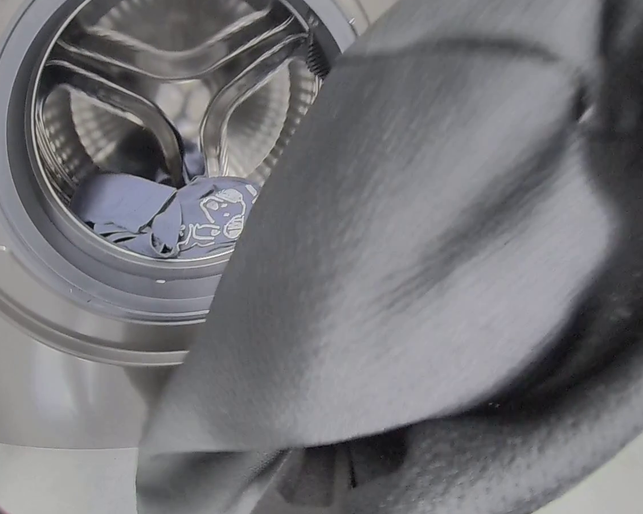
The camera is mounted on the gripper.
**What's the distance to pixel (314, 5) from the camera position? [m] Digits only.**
0.175

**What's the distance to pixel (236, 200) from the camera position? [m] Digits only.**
0.455

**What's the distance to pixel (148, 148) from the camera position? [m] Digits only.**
0.465

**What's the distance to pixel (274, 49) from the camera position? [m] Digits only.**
0.433

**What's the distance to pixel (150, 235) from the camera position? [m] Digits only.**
0.313

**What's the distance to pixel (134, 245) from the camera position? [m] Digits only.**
0.312

